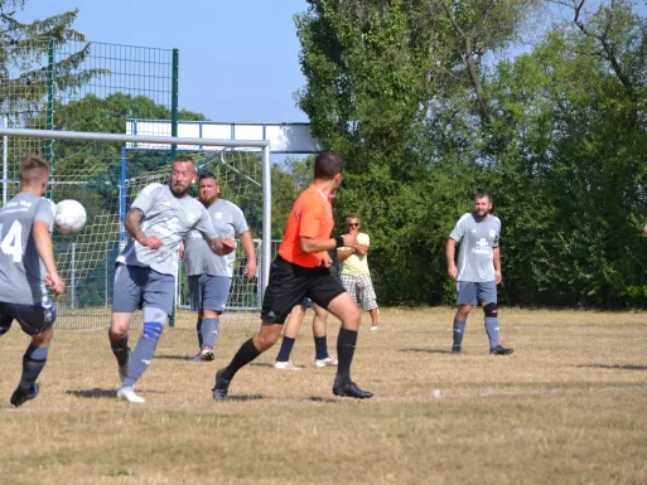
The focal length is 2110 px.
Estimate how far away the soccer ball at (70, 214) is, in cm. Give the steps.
Endpoints: (70, 199), (70, 234)
Real size ≈ 25.8 cm
Apparent size = 234 - 199 = 35 px
Depth = focal length · real size / apparent size = 2110 · 25.8 / 35 = 1555.4 cm
